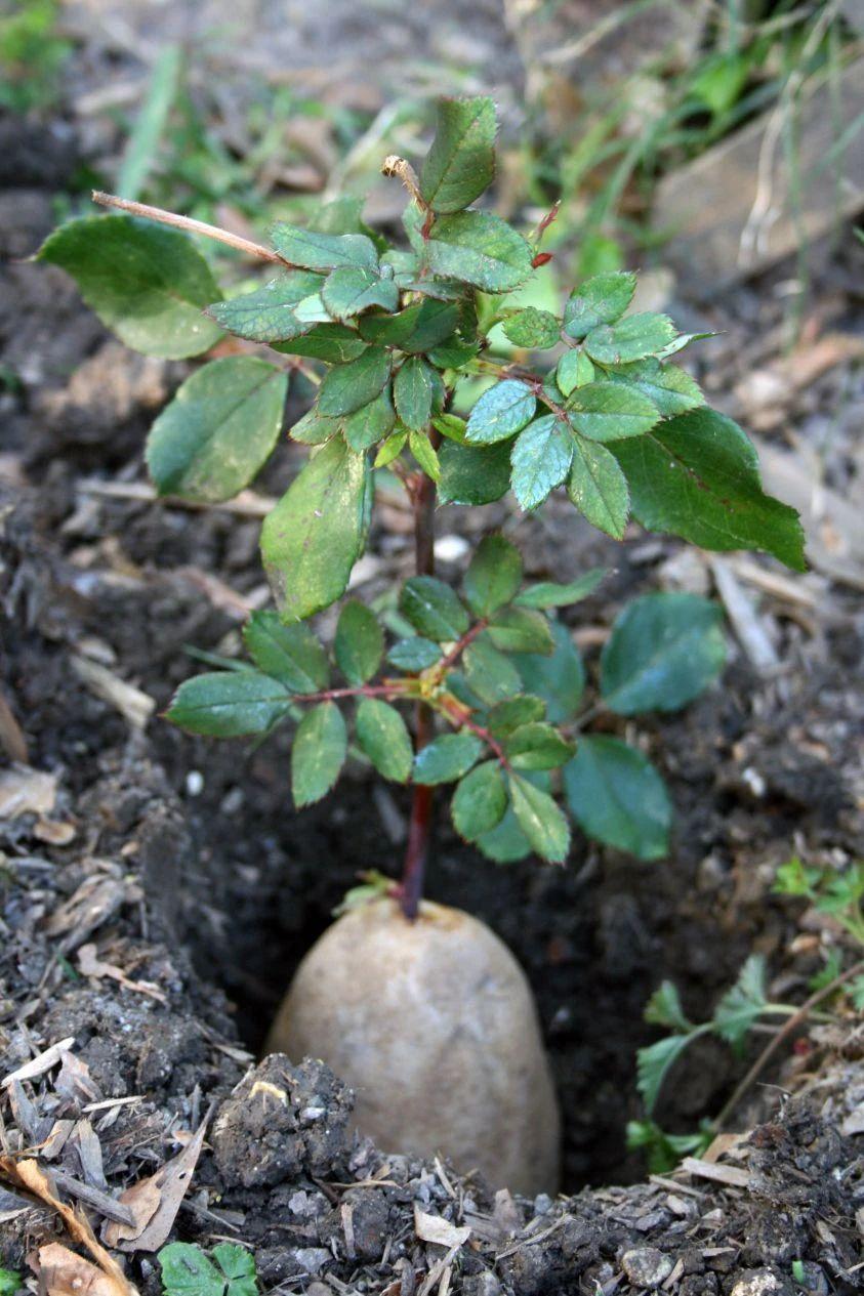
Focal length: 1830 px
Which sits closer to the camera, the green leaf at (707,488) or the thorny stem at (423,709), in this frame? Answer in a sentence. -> When the green leaf at (707,488) and the thorny stem at (423,709) are compared by distance to the camera, the closer is the green leaf.
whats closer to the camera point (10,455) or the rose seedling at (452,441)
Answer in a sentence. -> Of point (10,455) and the rose seedling at (452,441), the camera is closer to the rose seedling at (452,441).
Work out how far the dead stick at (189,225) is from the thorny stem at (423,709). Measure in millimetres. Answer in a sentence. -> The 3D distance between the dead stick at (189,225) and the thorny stem at (423,709) comes to 147 mm.
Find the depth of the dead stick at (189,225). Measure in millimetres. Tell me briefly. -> The dead stick at (189,225) sits 410 mm from the camera.
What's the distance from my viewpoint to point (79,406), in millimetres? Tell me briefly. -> The distance between the lens and point (79,406) is 651 mm.
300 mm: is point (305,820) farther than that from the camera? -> yes
